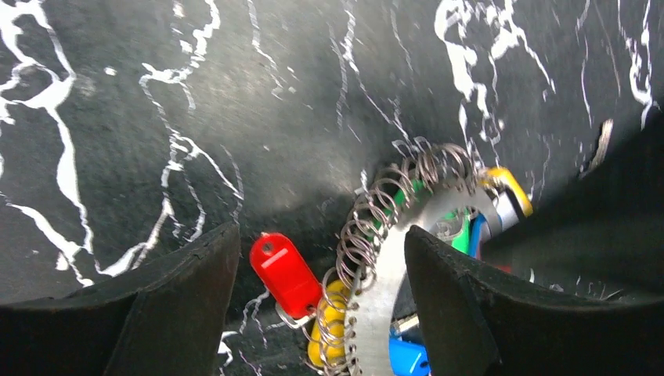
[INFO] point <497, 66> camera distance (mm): 188
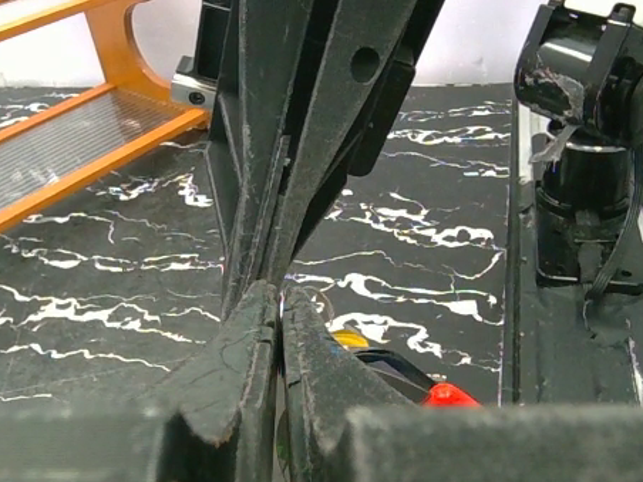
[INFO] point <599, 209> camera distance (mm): 447
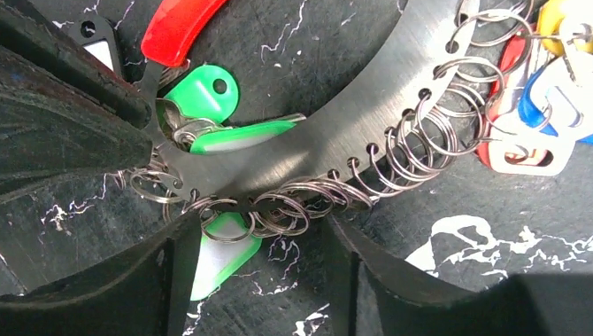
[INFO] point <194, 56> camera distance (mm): 150
